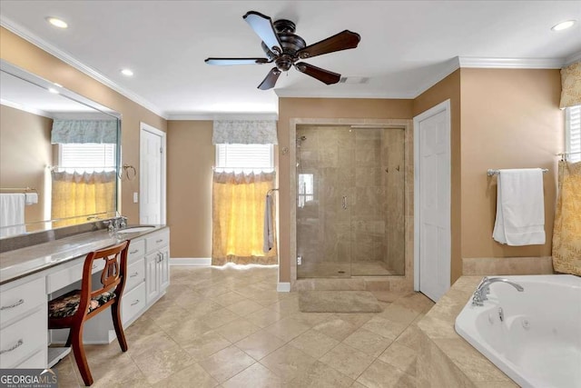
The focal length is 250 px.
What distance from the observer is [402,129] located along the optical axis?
3293 mm

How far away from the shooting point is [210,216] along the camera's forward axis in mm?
4176

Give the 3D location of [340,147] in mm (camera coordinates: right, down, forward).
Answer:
(706, -649, 3482)

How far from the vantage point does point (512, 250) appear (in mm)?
2318

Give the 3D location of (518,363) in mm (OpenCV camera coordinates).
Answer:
(1519, 1124, 1653)

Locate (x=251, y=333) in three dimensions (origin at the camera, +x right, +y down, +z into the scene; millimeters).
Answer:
(-349, 1257, 2248)

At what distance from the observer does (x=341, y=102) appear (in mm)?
3211

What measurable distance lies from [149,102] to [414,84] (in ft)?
11.4

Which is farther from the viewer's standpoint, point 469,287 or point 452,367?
point 469,287

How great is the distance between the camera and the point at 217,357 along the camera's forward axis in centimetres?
192

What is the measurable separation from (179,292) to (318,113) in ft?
9.39

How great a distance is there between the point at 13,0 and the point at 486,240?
13.2 feet

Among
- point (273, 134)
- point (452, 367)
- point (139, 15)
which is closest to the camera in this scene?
point (452, 367)

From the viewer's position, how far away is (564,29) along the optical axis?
1868mm

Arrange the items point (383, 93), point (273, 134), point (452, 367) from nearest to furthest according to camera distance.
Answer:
point (452, 367)
point (383, 93)
point (273, 134)

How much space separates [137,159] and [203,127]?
1.21 metres

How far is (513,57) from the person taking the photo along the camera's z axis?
2287 millimetres

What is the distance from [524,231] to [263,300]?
267 centimetres

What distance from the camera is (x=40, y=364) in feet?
4.61

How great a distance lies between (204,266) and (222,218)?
0.85 metres

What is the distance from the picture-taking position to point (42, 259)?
5.13 feet

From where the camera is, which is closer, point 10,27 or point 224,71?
point 10,27

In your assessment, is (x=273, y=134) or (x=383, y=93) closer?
(x=383, y=93)
